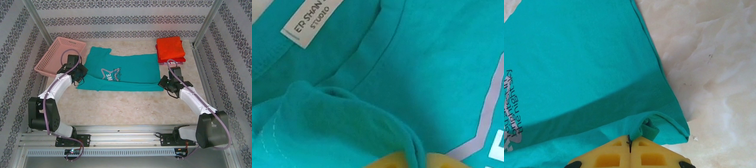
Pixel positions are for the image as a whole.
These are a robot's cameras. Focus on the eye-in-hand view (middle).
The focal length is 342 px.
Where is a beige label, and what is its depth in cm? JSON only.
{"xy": [314, 15], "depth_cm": 19.3}
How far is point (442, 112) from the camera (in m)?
0.239
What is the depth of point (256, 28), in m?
0.179
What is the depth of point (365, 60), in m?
0.209
